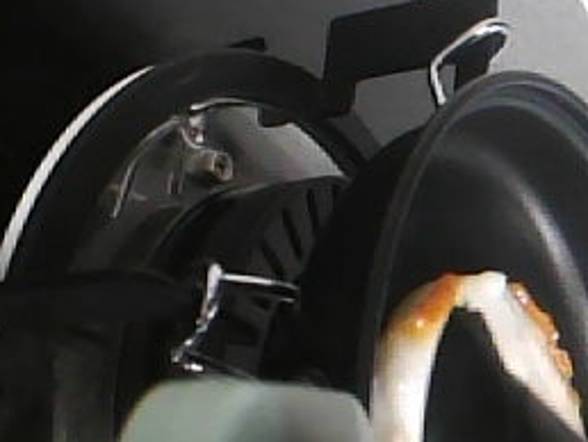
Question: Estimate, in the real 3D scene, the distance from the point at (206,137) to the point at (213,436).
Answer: 173 millimeters

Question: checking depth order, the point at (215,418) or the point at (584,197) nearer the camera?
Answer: the point at (215,418)

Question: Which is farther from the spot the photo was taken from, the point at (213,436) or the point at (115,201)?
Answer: the point at (115,201)

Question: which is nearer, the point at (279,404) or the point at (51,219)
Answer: the point at (279,404)

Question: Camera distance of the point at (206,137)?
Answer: 267 millimeters

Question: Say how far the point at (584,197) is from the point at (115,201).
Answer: 118 millimeters

